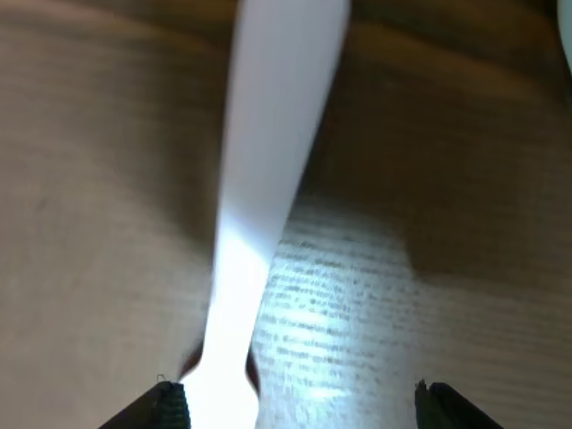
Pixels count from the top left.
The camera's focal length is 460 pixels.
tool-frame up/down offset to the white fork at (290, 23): 72 millimeters up.
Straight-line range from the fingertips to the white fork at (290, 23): 83 millimeters.
